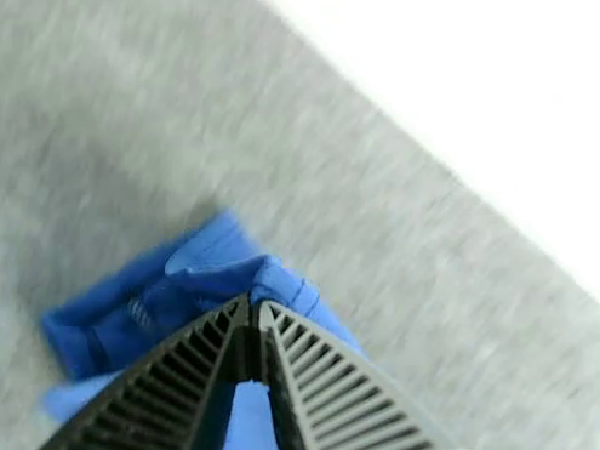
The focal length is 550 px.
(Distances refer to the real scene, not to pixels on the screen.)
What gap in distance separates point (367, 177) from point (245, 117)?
8.9 centimetres

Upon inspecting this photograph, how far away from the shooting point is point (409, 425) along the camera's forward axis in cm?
8.8

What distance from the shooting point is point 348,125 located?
377 mm

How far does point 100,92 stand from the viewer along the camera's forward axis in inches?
12.62

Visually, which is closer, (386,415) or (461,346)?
(386,415)

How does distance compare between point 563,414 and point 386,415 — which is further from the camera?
point 563,414

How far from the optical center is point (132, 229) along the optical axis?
30.5cm

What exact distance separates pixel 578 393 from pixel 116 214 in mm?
317

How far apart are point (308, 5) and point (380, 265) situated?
0.594 ft

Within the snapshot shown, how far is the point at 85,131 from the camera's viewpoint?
31.1cm

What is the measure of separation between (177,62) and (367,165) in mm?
140

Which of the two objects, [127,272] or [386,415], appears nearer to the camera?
[386,415]

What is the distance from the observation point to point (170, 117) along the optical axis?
0.332m

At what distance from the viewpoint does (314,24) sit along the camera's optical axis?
0.376 metres

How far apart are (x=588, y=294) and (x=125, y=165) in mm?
330

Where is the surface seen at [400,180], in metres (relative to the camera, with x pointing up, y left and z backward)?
(0.030, -0.067, -0.372)

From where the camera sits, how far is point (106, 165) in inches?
12.21

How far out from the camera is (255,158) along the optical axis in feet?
1.130

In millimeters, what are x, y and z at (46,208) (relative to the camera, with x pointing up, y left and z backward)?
(9, 137, -291)

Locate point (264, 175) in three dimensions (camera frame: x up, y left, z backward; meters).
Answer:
(0.031, 0.022, -0.343)

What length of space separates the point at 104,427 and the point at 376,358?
24.7cm
